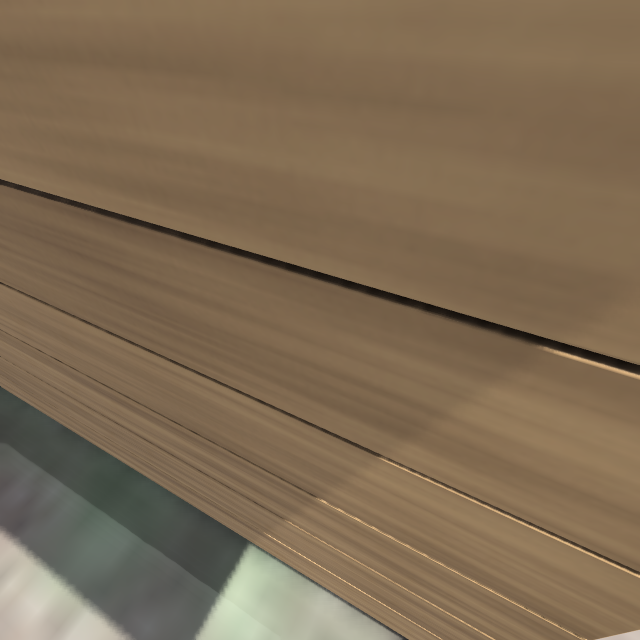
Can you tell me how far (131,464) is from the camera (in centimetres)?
84.6

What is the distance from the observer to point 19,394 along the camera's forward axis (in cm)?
97.8

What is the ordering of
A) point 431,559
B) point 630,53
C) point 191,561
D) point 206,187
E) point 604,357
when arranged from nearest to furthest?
point 630,53
point 604,357
point 206,187
point 431,559
point 191,561

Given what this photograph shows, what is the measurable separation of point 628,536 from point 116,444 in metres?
0.84

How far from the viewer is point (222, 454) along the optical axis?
453mm

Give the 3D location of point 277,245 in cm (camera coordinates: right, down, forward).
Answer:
(-2.1, -3.7, 18.0)

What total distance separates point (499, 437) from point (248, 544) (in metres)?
0.77

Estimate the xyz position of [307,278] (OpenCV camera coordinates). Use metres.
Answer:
(-0.006, -0.021, 0.186)

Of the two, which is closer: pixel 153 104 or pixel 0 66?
pixel 153 104

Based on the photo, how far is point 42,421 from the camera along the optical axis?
1013 millimetres

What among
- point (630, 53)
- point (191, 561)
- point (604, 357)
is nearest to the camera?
point (630, 53)

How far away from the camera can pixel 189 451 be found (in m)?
0.52

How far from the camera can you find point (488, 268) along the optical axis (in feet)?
0.45

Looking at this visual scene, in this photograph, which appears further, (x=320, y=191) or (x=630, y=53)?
(x=320, y=191)

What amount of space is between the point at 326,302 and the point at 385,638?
0.77m

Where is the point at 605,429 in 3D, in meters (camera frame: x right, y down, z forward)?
(0.125, 0.048, 0.159)

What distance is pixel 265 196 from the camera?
16.4cm

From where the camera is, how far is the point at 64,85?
0.586 feet

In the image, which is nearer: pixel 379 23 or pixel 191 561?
pixel 379 23

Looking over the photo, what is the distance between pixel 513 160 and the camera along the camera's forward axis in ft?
0.36

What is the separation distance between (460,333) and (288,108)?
11.5 centimetres

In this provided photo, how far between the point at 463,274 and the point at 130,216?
196mm

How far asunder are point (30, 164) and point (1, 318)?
1.384ft
